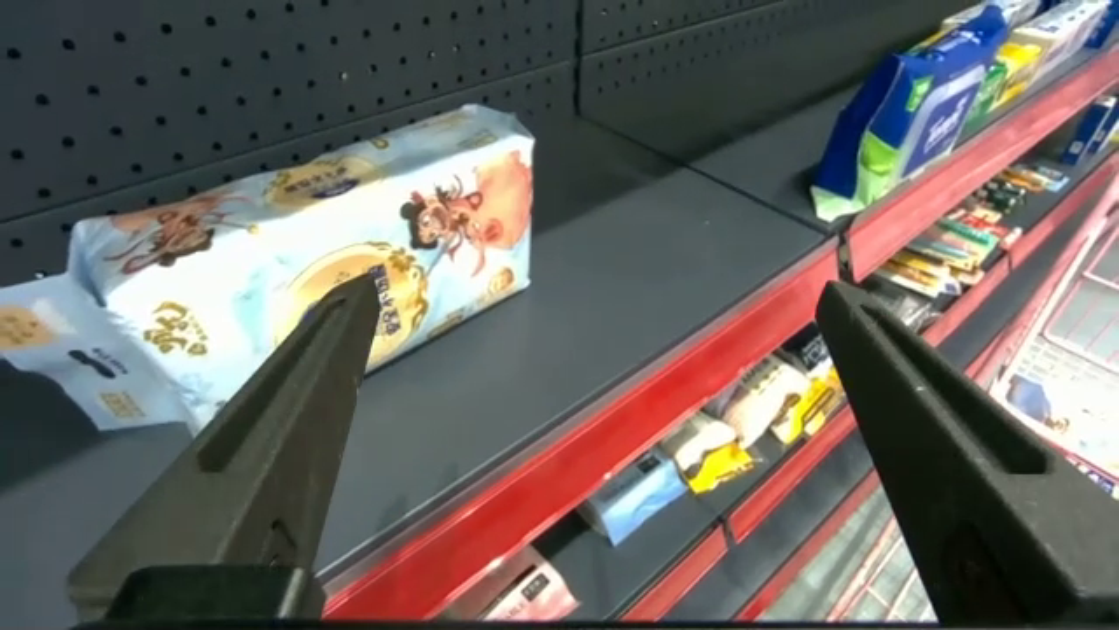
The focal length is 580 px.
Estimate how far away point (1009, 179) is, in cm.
125.3
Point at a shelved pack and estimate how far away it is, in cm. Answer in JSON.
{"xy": [899, 125], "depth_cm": 39.9}
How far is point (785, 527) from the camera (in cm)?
108.7
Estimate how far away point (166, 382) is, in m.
0.25
